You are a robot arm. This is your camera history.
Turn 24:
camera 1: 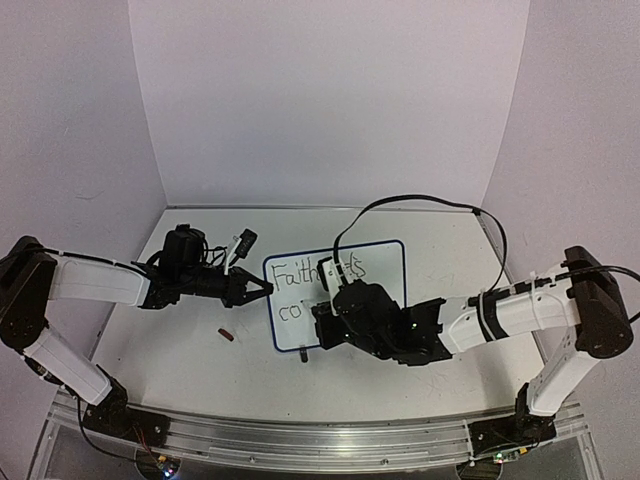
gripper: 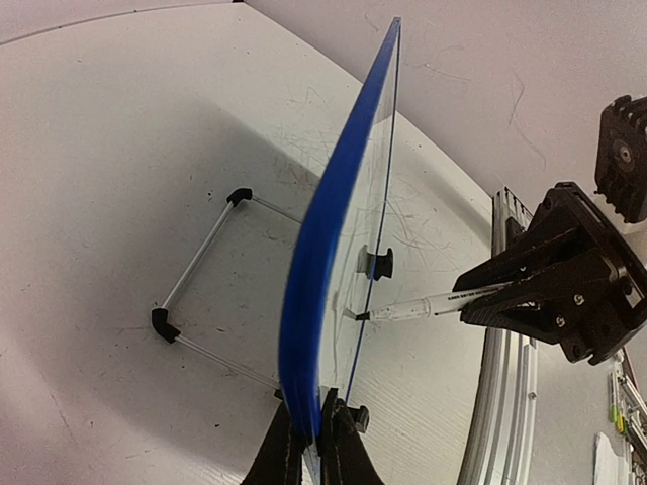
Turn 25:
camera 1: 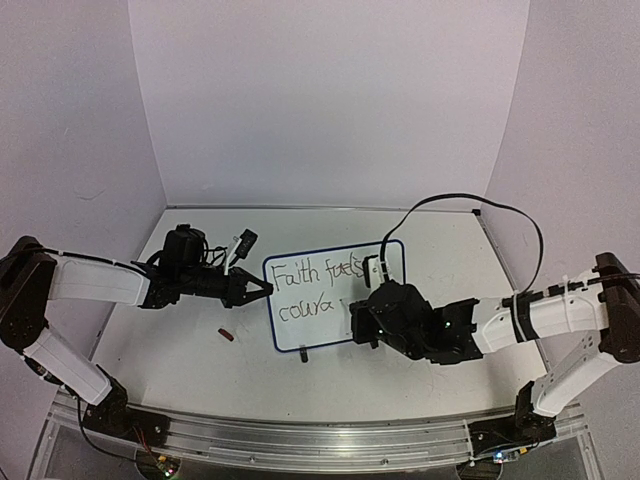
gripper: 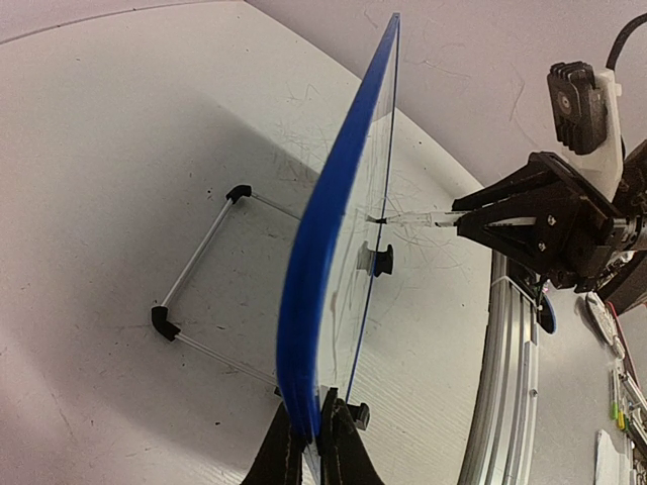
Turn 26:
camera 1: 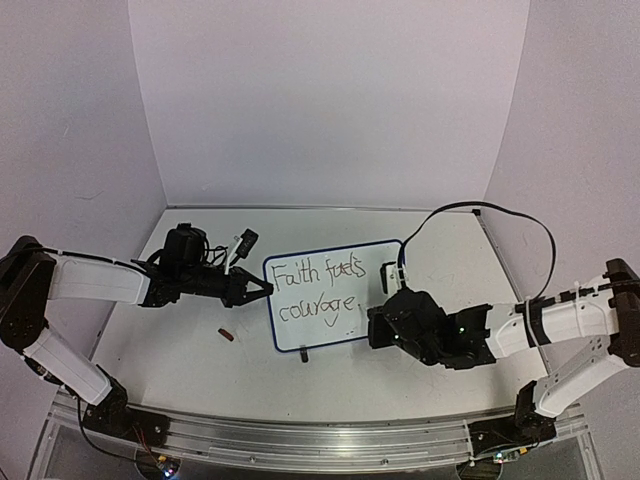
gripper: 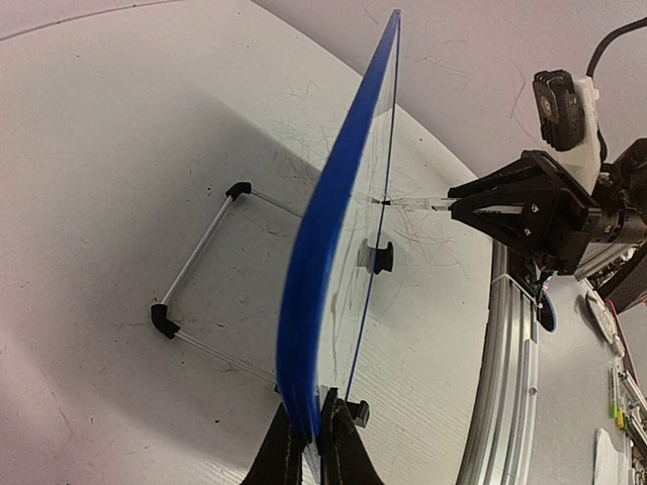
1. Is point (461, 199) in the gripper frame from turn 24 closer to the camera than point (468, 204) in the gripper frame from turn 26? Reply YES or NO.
NO
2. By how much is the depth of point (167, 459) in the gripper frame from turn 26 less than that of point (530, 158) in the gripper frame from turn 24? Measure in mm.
442 millimetres
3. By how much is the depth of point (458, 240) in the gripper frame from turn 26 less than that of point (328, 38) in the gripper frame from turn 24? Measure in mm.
192 millimetres
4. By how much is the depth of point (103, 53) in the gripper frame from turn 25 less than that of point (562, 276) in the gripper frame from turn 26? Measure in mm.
292 millimetres
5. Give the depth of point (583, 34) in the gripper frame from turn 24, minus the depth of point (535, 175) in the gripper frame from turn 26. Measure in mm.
197 millimetres
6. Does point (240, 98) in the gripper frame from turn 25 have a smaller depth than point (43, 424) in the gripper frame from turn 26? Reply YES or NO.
NO
